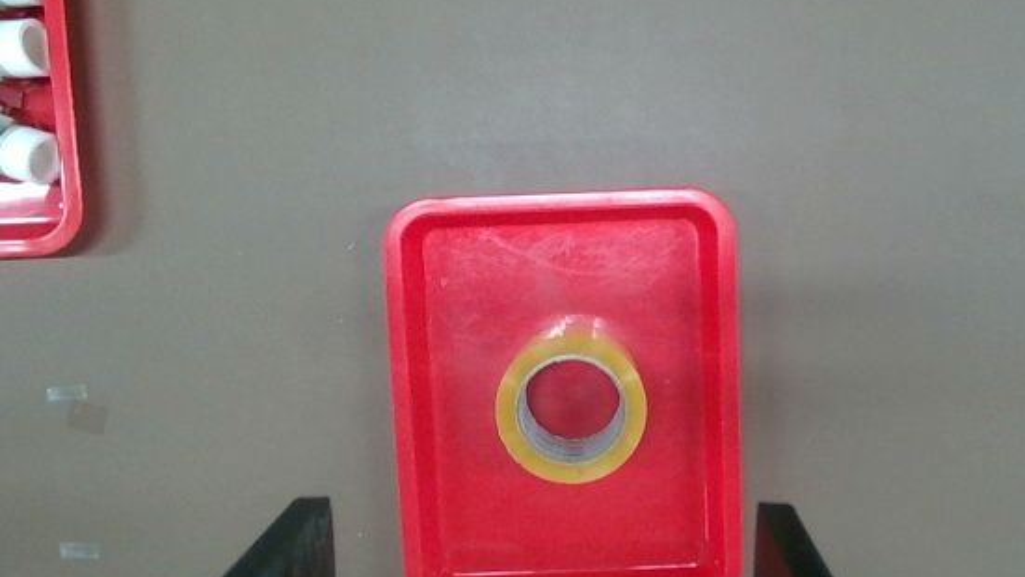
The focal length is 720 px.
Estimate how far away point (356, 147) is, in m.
0.56
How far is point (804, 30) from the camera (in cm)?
56.1
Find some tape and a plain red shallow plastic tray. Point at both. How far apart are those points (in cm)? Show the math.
Tape: pixel (568, 460), depth: about 54.1 cm
Plain red shallow plastic tray: pixel (490, 272), depth: about 57.2 cm
Gap in the image plane: about 15.4 cm
Depth gap = 57.2 - 54.1 = 3.1 cm
Total distance = sqrt(gap in the image plane^2 + depth gap^2) = sqrt(15.4^2 + 3.1^2) = 15.7 cm
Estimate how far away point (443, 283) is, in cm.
57.3
